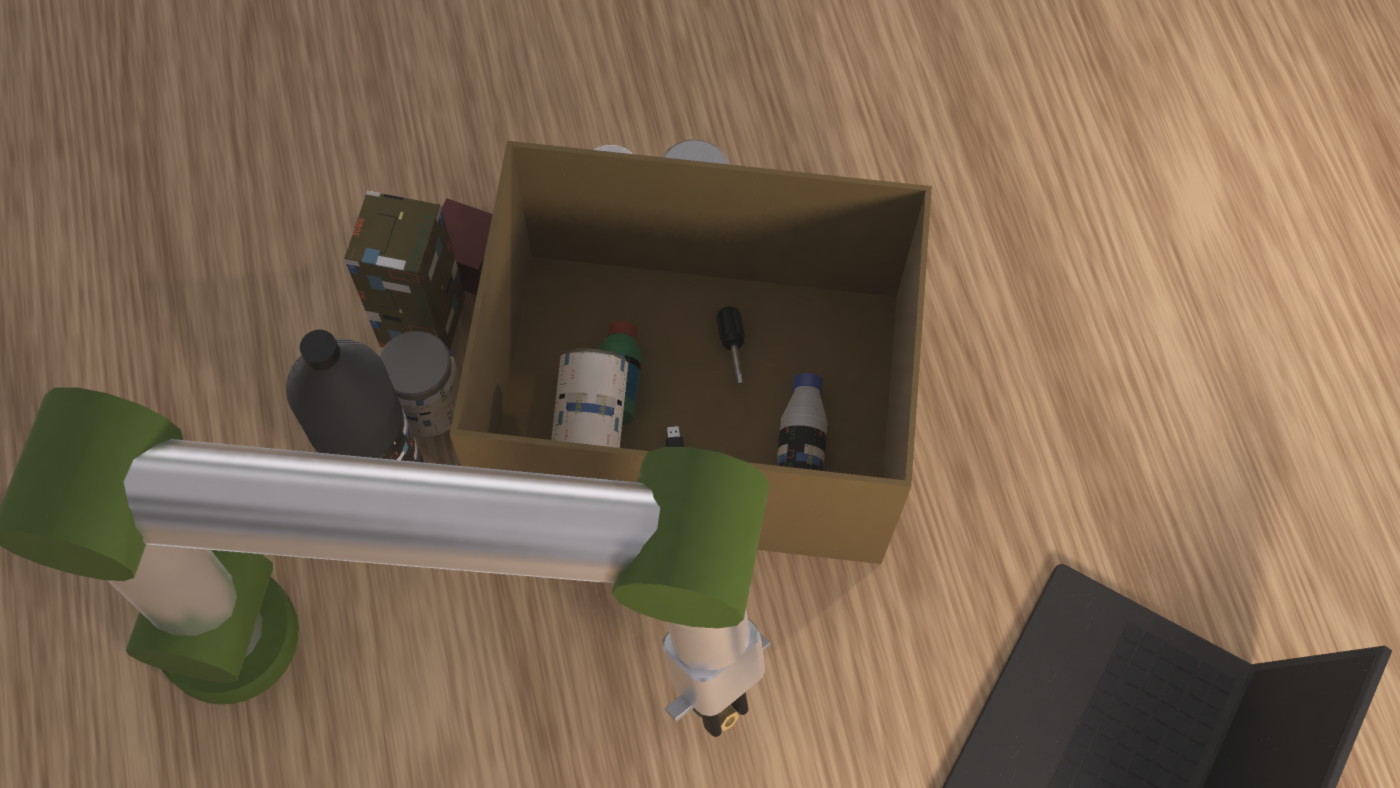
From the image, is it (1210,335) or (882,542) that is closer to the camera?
(882,542)

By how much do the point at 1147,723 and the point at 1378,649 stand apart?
232 mm

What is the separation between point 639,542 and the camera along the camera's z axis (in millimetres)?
1148

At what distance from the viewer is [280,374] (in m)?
1.63

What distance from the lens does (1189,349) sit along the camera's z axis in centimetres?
165.2

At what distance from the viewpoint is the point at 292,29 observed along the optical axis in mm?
1801

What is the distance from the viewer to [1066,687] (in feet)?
4.91

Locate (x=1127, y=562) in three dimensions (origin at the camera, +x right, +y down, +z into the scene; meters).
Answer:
(0.421, 0.166, 1.559)

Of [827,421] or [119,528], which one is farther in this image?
[827,421]

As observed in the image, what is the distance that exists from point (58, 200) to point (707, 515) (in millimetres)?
943

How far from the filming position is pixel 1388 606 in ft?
5.07

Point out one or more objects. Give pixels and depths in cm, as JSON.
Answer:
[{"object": "nut", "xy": [728, 717], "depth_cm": 139.9}, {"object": "jar", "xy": [423, 380], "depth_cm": 151.5}]

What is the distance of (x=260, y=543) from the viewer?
111.9cm

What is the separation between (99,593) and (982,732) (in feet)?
2.81

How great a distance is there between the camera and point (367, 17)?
5.933ft

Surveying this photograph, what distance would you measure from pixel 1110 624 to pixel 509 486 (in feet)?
2.20

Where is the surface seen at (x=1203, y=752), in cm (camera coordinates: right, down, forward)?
(46.9, 33.4, 147.3)

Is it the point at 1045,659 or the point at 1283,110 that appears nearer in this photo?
the point at 1045,659
